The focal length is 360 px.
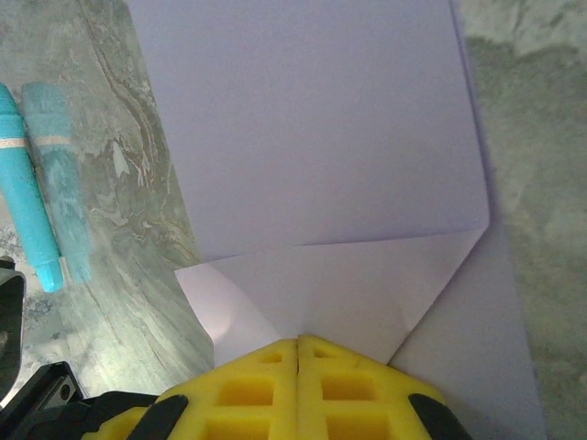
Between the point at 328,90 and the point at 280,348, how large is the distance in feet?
0.190

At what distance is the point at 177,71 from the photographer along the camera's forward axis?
0.113 meters

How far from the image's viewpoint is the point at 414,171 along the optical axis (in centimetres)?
6.1

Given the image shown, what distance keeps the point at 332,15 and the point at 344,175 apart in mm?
30

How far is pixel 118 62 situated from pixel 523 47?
0.503 ft

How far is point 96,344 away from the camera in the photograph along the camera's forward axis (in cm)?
37.6

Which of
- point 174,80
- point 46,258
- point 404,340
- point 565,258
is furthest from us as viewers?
point 46,258

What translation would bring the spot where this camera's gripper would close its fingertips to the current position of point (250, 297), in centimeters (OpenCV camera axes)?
(-1.4, -1.2, 1.6)

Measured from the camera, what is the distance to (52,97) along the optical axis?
263 mm

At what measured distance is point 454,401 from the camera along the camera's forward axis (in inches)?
2.55

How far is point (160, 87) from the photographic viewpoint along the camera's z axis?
0.409ft

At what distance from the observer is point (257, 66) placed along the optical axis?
0.084 m

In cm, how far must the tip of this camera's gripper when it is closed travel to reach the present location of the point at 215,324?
5.1

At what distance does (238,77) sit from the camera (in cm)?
9.0

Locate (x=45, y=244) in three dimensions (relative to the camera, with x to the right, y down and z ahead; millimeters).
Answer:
(-281, 27, 400)

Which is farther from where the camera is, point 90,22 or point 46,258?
point 46,258

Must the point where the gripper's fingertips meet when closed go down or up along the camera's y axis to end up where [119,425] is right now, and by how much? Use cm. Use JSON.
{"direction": "down", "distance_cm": 3.5}

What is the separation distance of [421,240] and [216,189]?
0.225ft

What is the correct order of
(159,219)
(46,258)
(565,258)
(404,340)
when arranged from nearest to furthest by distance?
(565,258)
(404,340)
(159,219)
(46,258)

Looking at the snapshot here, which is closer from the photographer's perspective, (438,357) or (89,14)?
(438,357)

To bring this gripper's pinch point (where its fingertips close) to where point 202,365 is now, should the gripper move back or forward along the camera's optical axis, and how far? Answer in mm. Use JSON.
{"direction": "forward", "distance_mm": 63}

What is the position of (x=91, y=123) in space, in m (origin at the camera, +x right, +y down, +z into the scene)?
(-0.115, -0.055, 0.201)

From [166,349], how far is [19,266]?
56.2 cm

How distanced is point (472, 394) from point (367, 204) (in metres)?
0.038

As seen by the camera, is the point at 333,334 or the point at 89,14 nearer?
the point at 333,334

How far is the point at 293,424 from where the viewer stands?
0.182ft

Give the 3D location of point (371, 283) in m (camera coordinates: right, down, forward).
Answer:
(0.016, 0.013, 0.073)
